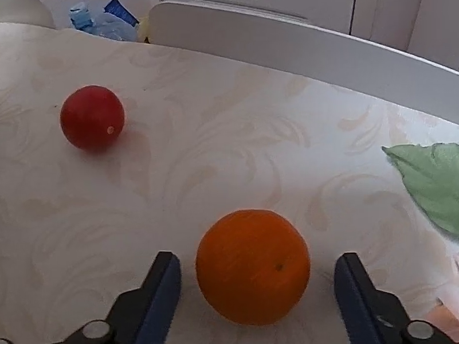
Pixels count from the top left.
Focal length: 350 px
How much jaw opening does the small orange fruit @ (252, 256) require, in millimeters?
34
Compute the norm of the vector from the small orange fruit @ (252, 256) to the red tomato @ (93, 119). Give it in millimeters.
96
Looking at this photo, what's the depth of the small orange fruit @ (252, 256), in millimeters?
98
